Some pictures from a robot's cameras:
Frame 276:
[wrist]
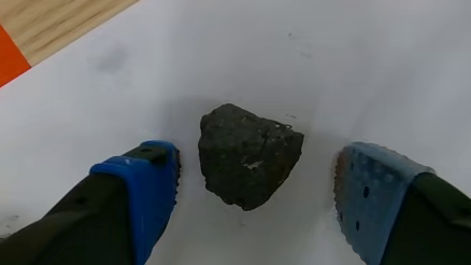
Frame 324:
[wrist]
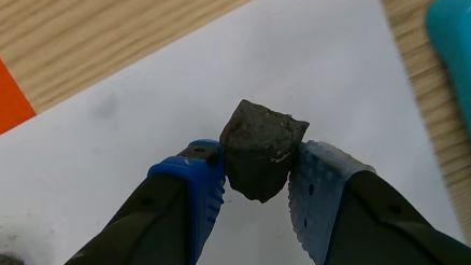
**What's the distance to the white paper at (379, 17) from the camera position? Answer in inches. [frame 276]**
3.9 in

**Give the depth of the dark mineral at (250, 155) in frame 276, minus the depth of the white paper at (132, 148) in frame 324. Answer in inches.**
-1.8 in

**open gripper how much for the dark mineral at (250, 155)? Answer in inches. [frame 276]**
0.9 in

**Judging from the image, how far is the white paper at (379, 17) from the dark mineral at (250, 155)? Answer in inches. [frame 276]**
1.8 in

